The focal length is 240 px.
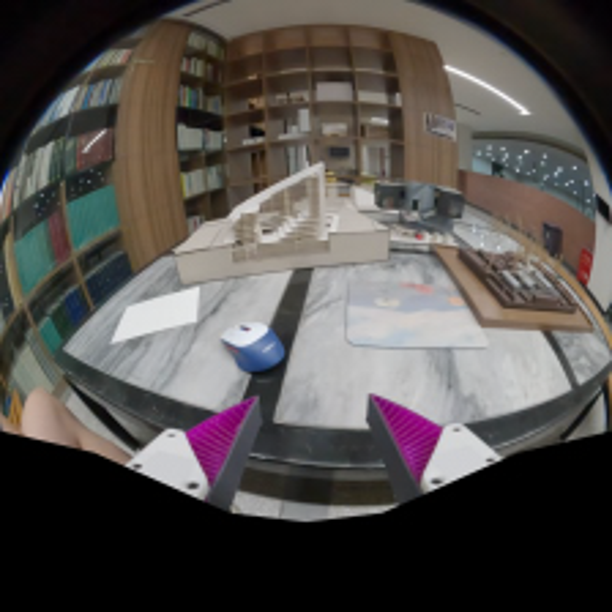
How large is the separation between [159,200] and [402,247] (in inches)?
71.99

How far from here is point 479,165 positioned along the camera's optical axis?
4.501 meters

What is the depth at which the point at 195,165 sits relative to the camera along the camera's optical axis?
2138 millimetres

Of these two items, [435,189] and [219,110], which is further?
[219,110]

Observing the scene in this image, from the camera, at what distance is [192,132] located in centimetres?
171.6

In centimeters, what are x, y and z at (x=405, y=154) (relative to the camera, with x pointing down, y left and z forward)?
(-175.9, -115.4, 219.1)

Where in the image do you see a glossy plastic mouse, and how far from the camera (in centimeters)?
(255, 348), 31.0 centimeters

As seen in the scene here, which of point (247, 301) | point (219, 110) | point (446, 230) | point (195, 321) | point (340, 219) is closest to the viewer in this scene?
point (195, 321)

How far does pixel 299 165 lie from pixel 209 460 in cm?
686.4

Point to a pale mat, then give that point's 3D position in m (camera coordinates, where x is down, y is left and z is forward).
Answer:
(416, 323), at (0.031, -0.190, 0.382)

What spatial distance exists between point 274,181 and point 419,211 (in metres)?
2.483

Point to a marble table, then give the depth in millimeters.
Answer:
(329, 383), 294 millimeters

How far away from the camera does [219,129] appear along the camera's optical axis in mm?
2353

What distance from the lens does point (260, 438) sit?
230mm

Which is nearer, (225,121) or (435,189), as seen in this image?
(435,189)

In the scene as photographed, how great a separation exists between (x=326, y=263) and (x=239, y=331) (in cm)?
32.1

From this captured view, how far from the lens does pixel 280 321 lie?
1.352 ft

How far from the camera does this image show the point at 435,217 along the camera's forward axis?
71.5 centimetres

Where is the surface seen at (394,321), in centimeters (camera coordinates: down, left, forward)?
(2.7, -15.3, 39.4)

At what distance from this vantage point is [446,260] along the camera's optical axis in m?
0.575
